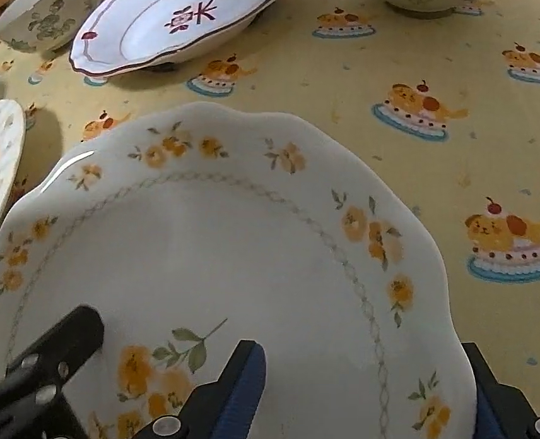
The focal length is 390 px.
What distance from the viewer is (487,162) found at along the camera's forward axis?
0.481 feet

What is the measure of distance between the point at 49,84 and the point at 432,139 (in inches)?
12.42

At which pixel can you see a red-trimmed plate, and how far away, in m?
[188,2], 0.272 m

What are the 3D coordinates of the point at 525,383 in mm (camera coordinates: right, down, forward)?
(85, 56, 103)

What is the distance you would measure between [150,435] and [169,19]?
28.1 cm

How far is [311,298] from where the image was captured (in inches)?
4.97

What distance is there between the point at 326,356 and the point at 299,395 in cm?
1.6

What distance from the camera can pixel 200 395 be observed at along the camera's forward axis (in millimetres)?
89

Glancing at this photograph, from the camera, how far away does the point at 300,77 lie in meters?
0.199

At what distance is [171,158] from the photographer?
0.159 metres

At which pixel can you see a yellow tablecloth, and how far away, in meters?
(536, 147), 0.143 meters

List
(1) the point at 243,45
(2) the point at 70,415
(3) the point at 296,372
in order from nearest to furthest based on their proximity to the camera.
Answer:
(2) the point at 70,415, (3) the point at 296,372, (1) the point at 243,45

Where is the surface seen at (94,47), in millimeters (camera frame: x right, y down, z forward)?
(-132, -123, 243)

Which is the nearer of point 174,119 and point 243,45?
point 174,119

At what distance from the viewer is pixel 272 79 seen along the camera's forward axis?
203 millimetres

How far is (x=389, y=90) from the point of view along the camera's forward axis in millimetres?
179

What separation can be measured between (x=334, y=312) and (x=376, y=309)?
15 millimetres

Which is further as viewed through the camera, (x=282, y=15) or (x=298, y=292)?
(x=282, y=15)

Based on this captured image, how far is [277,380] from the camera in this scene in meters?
0.121
